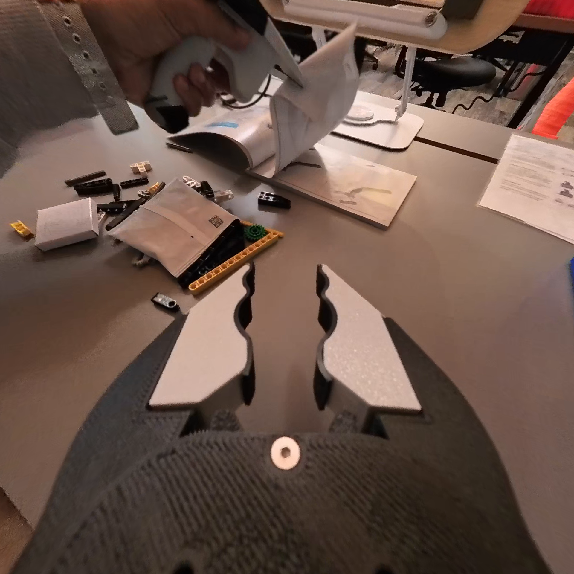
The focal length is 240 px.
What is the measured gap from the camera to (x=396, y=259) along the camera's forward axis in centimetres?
24.3

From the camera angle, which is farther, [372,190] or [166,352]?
[372,190]

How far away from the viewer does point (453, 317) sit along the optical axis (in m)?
0.21

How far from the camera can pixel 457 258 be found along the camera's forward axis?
0.25 meters

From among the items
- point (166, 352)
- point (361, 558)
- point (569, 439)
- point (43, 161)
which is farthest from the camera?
point (43, 161)

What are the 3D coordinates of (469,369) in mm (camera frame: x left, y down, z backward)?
(-136, 61, -180)

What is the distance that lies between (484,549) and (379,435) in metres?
0.03

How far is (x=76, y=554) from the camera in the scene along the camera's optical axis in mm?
38

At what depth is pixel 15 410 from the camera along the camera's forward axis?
0.493ft

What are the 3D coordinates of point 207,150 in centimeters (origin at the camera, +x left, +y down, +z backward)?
(11.6, -20.0, -35.4)

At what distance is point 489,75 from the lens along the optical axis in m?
1.64

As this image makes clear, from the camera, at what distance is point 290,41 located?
1.95 metres

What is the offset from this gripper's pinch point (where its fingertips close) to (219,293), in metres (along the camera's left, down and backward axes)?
(0.029, 0.017, 0.048)

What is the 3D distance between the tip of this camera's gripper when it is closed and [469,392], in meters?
0.16

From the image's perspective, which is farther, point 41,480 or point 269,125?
point 269,125

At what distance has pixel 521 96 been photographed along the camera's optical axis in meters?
2.78

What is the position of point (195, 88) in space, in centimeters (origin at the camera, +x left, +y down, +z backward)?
(8.5, -18.4, -22.3)

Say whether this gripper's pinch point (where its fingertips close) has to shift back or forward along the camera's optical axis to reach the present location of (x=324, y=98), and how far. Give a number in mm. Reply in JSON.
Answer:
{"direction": "forward", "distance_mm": 129}

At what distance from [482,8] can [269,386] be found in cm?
42.1

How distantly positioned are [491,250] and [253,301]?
256mm

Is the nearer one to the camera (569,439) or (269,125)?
(569,439)

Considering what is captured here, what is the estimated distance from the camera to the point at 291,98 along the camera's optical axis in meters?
0.26

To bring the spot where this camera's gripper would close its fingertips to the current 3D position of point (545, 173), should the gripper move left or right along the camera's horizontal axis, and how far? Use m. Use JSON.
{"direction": "right", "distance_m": 0.384}

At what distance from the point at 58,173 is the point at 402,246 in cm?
42.2

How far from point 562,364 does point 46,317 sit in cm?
40.0

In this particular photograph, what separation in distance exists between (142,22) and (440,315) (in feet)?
1.07

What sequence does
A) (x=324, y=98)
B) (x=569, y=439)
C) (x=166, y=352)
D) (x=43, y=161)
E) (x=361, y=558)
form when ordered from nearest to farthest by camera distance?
1. (x=361, y=558)
2. (x=166, y=352)
3. (x=569, y=439)
4. (x=324, y=98)
5. (x=43, y=161)
